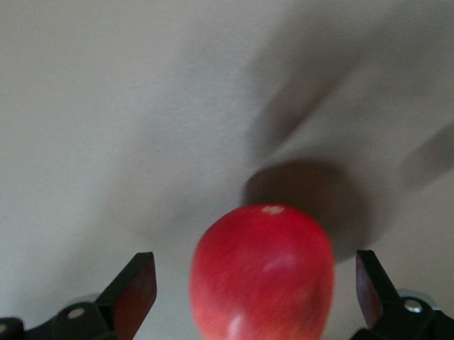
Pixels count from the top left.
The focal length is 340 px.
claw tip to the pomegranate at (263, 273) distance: 3cm.
